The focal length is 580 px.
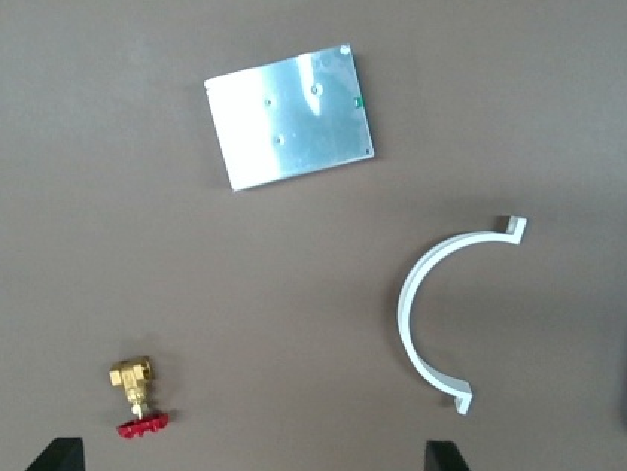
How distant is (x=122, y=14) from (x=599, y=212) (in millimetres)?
485

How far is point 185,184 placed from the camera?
1.815ft

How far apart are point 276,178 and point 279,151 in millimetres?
24

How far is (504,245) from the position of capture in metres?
0.566

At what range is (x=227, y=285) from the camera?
1.867 ft

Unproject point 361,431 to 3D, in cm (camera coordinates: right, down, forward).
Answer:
(4.9, 20.3, 59.4)

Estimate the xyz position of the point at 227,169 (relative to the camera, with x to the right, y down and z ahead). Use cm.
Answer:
(-8.3, -6.3, 55.0)

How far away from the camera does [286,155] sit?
51.5 cm

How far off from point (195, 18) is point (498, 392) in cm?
46.9

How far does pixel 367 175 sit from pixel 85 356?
33.8 centimetres

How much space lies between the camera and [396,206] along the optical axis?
1.834ft

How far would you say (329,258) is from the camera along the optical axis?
0.566 m

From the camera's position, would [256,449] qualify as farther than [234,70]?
Yes

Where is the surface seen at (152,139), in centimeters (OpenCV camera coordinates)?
(-15.3, -9.1, 54.6)

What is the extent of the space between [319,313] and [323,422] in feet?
0.384

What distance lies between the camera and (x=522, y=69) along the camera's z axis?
1.776 ft

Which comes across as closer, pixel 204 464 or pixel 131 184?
pixel 131 184

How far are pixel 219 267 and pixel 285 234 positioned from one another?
2.85 inches

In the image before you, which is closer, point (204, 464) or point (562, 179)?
point (562, 179)

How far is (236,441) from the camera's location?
0.595 m

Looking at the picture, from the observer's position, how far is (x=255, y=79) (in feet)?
1.649
